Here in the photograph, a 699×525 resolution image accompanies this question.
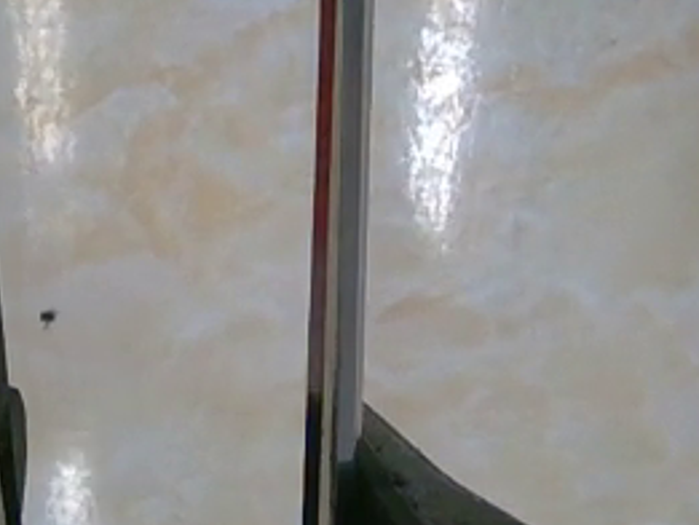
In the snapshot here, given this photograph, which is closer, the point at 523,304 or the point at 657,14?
the point at 657,14

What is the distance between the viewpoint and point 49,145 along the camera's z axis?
0.272m

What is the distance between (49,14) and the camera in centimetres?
25.5

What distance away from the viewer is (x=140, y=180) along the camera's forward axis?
280 millimetres

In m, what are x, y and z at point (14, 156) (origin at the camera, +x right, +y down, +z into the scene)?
(-0.089, -0.028, 0.272)

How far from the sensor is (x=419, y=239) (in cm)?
29.9

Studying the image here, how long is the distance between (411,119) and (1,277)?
0.399ft

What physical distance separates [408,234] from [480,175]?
0.025 meters

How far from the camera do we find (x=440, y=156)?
0.943 ft

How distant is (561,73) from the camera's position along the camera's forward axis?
11.04 inches

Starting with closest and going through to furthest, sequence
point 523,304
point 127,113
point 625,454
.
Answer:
point 127,113 < point 523,304 < point 625,454

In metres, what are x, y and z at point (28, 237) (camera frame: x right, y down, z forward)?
(-0.089, -0.007, 0.283)

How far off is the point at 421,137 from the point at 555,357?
84mm

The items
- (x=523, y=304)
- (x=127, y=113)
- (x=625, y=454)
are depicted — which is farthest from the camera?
(x=625, y=454)

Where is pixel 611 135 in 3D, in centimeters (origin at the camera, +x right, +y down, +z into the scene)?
(6.8, -3.4, 29.1)

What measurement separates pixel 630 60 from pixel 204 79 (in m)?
0.109

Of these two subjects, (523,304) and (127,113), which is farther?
(523,304)

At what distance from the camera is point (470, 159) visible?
0.948ft

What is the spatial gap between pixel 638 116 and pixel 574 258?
0.044 metres

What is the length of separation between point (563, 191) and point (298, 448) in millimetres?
112

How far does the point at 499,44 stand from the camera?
0.275 m

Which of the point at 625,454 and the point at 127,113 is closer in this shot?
the point at 127,113

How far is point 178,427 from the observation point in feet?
1.053
